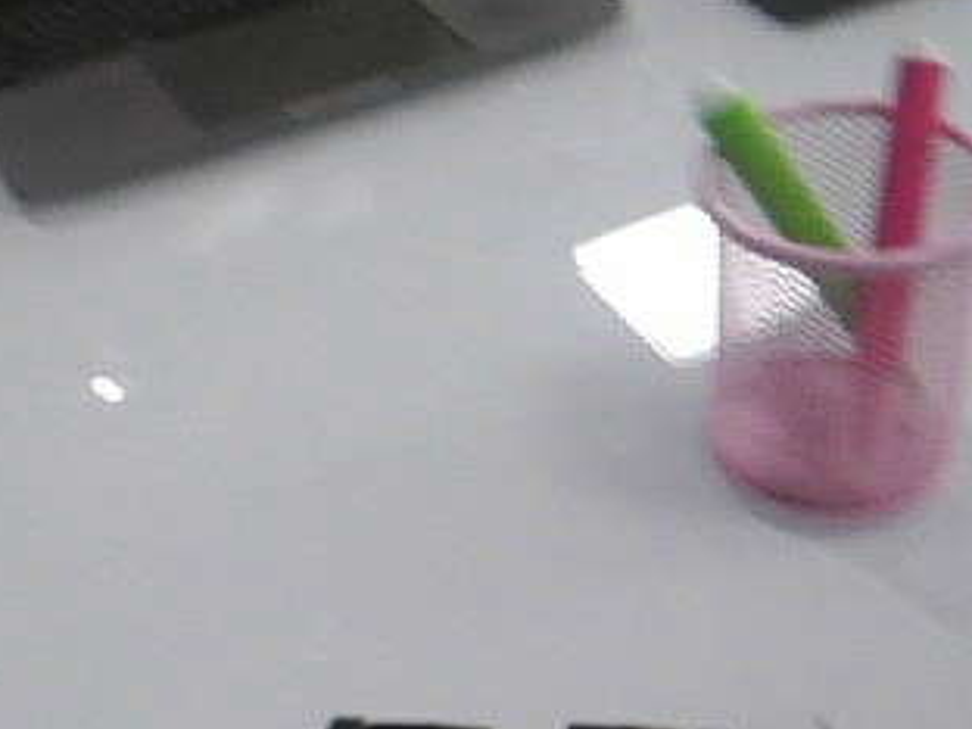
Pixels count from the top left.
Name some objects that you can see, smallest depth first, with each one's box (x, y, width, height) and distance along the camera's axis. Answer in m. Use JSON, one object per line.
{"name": "green marker", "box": [695, 81, 155, 168], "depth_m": 0.447}
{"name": "pink marker", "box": [866, 44, 84, 324], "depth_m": 0.454}

